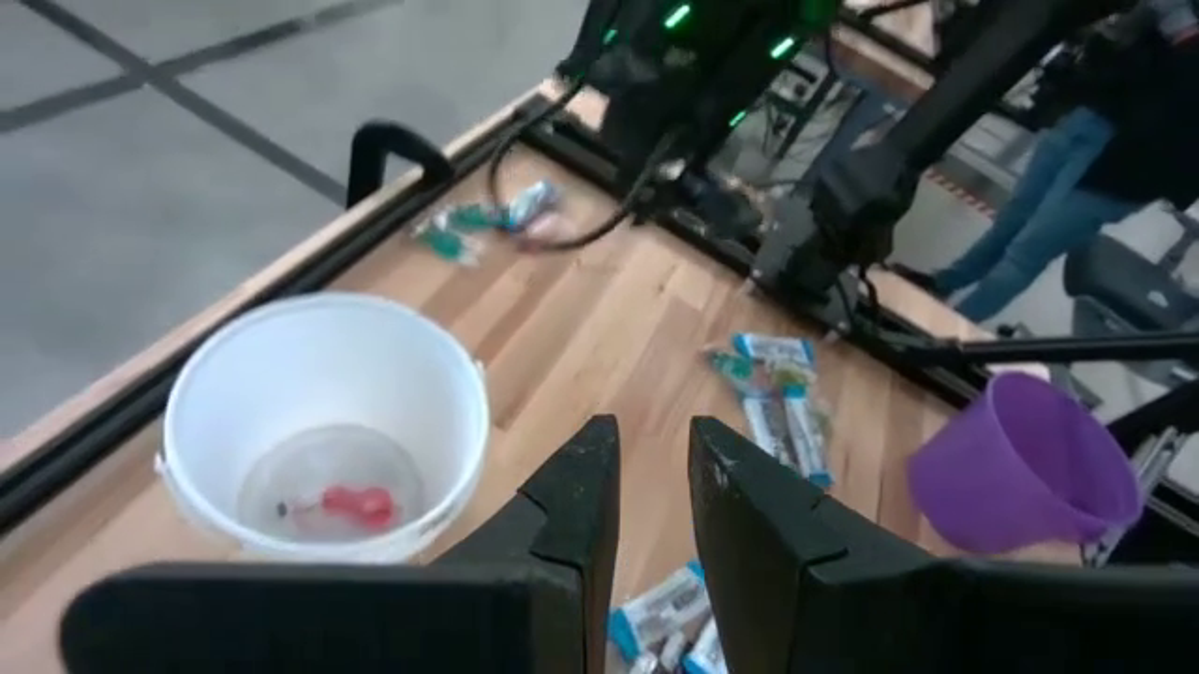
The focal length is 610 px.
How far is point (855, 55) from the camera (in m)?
1.467
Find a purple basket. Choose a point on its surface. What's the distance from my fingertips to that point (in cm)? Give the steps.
Where the fingertips would meet: at (659, 448), depth ≈ 11.0 cm
Purple basket: at (1021, 480), depth ≈ 47.4 cm
Forward = object depth - fingertip depth = 47.4 - 11.0 = 36.4 cm
Right of the fingertips ≈ 32.1 cm
Down from the fingertips ≈ 9.0 cm
Total distance = √(forward² + right² + down²) = √(36.4² + 32.1² + 9.0²) = 49.4 cm
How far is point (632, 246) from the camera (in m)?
0.651
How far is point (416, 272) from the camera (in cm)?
52.5
